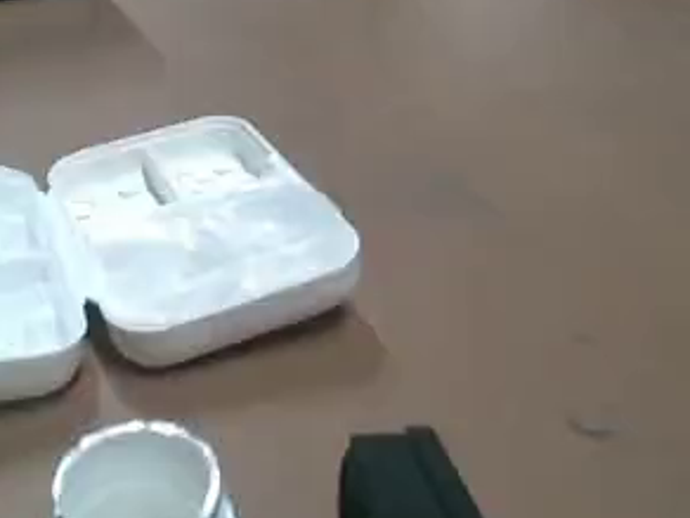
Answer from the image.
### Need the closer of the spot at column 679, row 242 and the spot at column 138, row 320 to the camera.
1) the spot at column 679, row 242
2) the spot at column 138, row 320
2

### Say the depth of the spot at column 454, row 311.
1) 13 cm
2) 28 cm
2

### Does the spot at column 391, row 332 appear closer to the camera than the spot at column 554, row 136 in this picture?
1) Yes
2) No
1

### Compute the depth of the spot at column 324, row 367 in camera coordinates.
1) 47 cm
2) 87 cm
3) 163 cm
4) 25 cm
4

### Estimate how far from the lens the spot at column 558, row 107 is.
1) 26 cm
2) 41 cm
2

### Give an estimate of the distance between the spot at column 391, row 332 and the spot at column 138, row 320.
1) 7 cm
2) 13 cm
1

